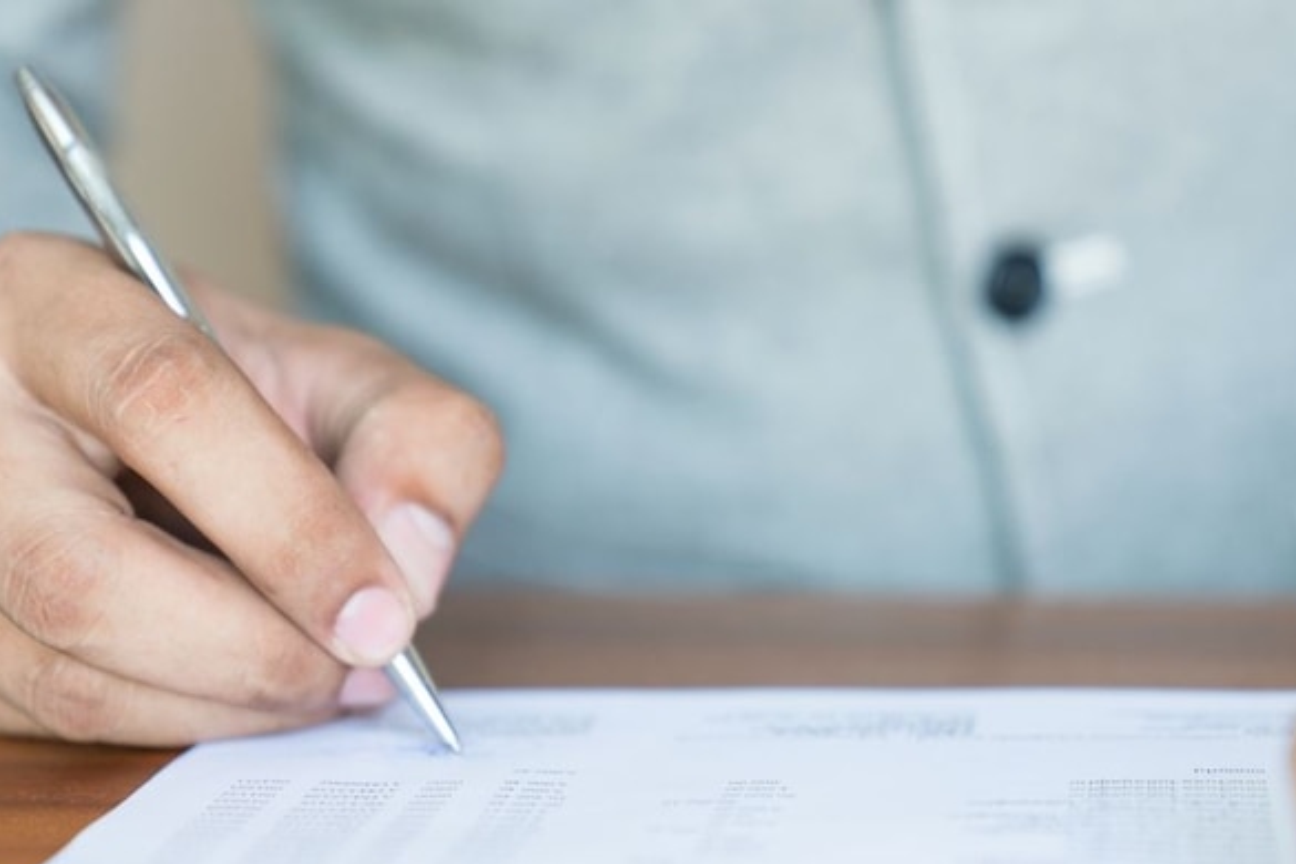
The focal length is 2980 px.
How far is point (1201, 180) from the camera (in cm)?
62.2
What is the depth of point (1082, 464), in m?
0.630
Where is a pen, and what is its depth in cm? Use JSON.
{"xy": [178, 300], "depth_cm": 48.3}
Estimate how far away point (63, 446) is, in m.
0.478
